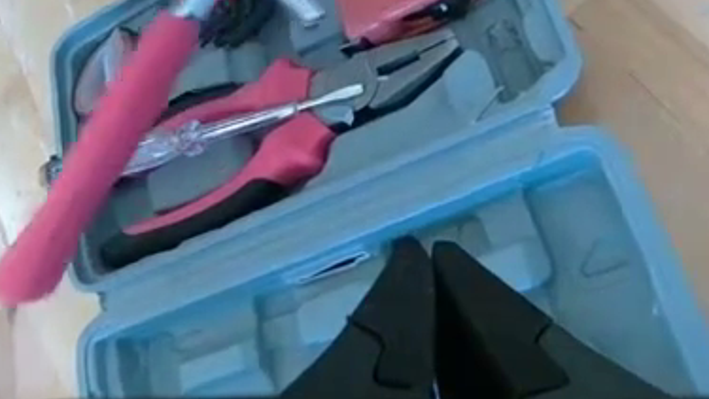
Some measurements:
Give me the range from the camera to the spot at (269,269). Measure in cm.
20.6cm
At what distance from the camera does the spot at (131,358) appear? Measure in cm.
23.4cm
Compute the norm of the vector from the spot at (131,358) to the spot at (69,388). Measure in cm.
5.0cm
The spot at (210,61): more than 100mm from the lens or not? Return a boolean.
True
